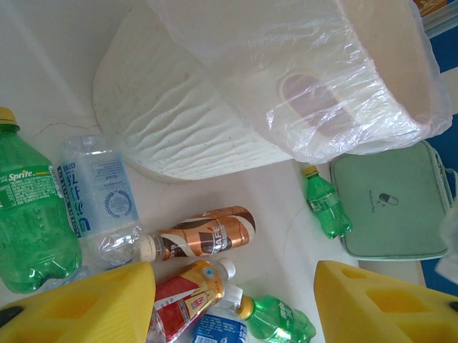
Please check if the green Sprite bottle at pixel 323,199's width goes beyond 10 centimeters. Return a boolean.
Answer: False
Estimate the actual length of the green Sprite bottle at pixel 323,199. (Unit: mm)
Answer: 167 millimeters.
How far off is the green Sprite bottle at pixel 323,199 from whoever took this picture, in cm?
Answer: 60.7 centimeters.
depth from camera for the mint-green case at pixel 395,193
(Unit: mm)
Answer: 609 millimeters.
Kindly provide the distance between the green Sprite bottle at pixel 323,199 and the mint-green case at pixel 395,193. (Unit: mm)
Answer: 159 millimeters.
